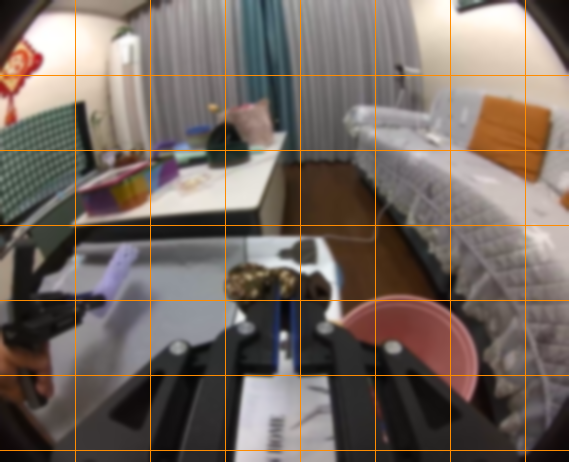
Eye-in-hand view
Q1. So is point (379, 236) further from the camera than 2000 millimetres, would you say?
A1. no

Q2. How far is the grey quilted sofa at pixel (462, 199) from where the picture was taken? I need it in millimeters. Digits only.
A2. 437

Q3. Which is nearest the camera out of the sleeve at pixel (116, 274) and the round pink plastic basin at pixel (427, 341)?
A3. sleeve

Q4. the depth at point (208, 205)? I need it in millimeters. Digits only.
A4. 388

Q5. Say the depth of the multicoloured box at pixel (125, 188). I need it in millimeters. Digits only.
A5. 392

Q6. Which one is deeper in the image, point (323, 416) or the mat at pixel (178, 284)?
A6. mat at pixel (178, 284)

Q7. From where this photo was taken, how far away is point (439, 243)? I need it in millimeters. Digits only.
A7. 556

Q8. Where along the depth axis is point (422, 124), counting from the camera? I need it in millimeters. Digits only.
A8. 1329

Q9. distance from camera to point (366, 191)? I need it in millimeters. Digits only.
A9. 1419

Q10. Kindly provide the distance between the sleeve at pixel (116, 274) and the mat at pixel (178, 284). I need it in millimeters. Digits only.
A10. 121

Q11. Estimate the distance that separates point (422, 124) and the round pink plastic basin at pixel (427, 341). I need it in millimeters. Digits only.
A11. 1700

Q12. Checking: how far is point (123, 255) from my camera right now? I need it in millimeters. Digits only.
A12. 266

